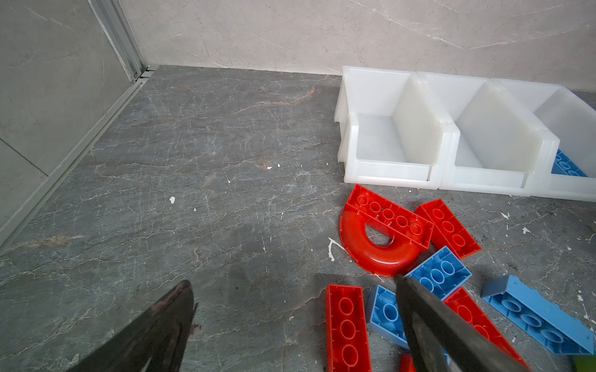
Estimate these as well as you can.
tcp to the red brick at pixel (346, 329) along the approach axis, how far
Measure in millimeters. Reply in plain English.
Along where the gripper points, the separation between its tips and the red brick at pixel (346, 329) is 43mm.

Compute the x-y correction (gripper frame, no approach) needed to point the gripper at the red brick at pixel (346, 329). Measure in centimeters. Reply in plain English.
The sideways and vertical offset from the gripper's axis to the red brick at pixel (346, 329) is 4.3cm to the right and 10.2cm down.

